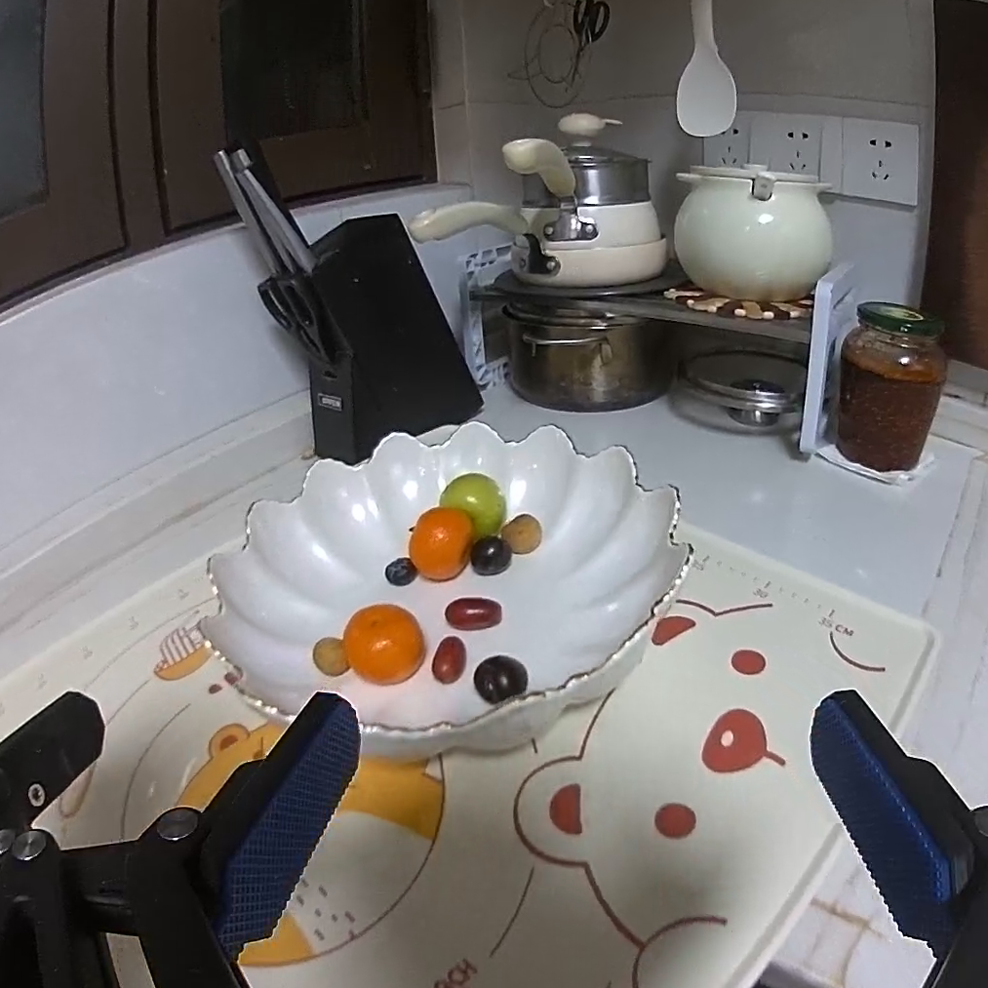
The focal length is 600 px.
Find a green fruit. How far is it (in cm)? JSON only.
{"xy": [471, 493], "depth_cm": 40.8}
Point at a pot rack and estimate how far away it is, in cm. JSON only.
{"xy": [654, 285], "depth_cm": 58.4}
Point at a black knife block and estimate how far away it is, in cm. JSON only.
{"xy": [391, 334], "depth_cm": 51.5}
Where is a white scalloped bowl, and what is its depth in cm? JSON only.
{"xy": [294, 538], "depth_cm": 38.4}
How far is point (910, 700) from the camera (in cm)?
29.8
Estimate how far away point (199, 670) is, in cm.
33.5
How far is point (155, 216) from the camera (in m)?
0.43
